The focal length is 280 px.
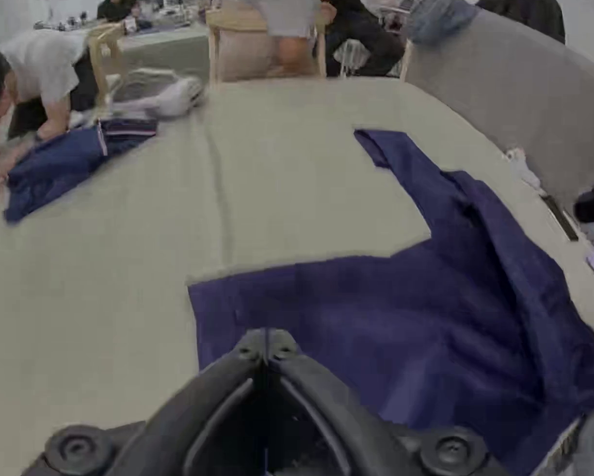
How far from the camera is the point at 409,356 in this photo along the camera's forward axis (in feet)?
0.933

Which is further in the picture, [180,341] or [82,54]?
[82,54]

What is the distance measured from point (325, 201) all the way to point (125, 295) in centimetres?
33.2

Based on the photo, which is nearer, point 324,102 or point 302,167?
point 302,167

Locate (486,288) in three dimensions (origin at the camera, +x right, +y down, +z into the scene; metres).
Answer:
(0.282, 0.078, 0.349)

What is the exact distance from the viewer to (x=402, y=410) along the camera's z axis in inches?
9.27

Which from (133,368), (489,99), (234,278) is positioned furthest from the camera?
(489,99)

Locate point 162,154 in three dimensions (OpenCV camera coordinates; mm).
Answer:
(-281, -173, 514)

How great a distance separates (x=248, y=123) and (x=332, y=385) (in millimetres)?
639

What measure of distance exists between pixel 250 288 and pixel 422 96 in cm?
93.7

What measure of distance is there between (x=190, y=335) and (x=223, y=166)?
0.320m

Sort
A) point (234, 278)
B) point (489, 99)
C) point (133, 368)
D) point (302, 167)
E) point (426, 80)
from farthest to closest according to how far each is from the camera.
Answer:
point (426, 80)
point (489, 99)
point (302, 167)
point (234, 278)
point (133, 368)

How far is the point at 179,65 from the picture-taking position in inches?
57.49

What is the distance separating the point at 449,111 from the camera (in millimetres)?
793

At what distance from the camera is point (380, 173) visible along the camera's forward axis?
0.516 metres

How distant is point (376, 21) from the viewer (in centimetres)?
158.7

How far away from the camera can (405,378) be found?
26.6cm

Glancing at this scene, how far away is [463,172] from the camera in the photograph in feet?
1.686

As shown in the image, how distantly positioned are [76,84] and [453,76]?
1.285 meters

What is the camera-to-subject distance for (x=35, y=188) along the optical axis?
0.381m

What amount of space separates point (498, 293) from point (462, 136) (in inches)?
21.03

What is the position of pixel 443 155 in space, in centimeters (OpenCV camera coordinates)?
(35.7, -19.0, 58.8)

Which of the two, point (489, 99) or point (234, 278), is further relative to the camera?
point (489, 99)
